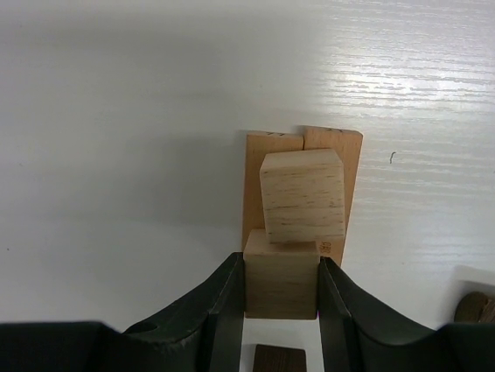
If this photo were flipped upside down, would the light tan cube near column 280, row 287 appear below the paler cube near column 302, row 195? No.
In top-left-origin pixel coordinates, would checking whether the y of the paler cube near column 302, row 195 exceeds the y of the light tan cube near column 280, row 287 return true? No.
